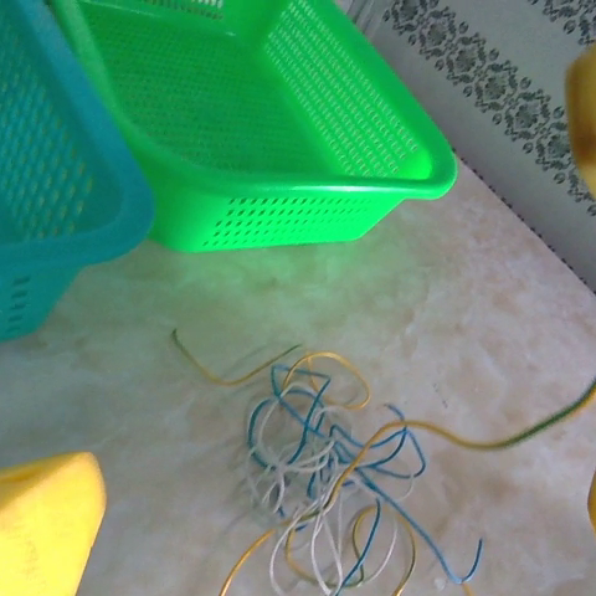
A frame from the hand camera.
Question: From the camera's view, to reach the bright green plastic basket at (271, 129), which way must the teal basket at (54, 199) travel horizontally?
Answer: right

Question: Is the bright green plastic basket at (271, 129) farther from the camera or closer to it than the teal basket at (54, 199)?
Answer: farther

